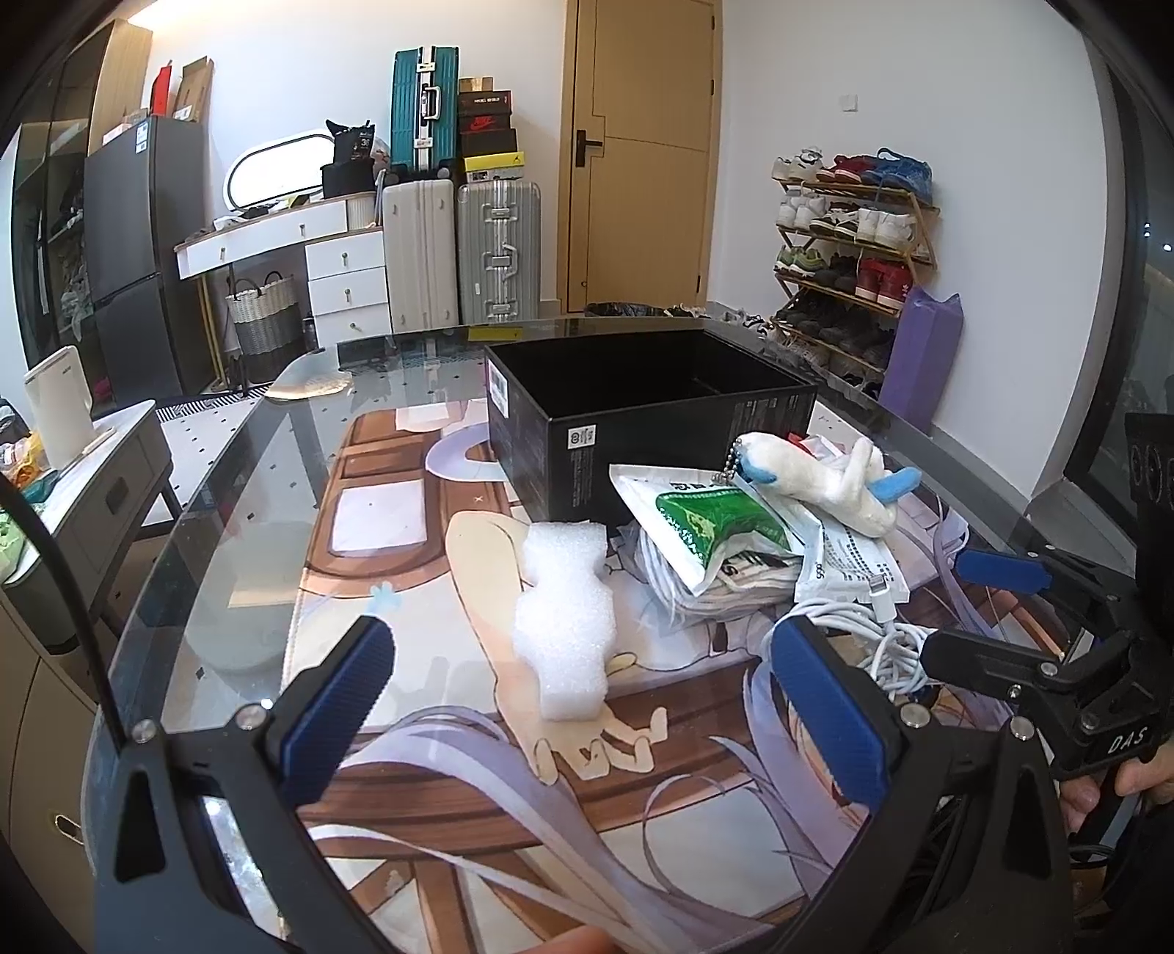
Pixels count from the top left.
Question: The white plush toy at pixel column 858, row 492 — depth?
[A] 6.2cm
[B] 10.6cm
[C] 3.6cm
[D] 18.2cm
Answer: D

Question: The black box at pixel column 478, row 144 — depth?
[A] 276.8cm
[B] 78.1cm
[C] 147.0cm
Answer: C

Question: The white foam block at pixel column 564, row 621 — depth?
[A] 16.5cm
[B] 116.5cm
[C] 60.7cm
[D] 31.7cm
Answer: A

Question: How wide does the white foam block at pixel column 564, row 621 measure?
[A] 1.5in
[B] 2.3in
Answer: A

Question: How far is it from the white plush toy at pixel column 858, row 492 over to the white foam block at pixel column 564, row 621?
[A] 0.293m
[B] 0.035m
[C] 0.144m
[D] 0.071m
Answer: C

